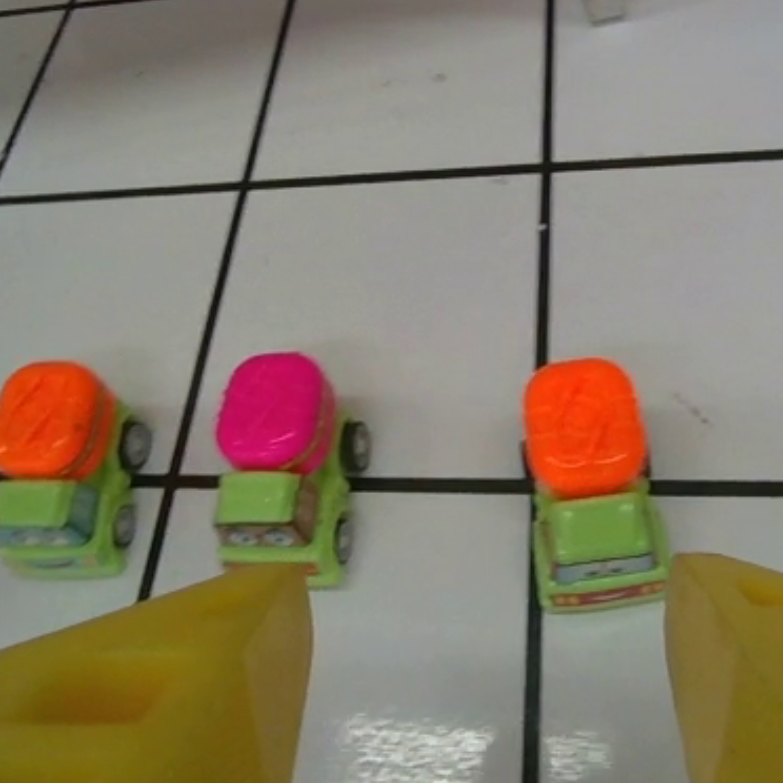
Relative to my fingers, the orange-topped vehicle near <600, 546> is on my right.
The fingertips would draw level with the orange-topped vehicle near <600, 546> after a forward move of 62 millimeters.
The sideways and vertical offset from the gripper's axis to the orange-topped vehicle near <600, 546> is 25 millimeters to the right and 49 millimeters down.
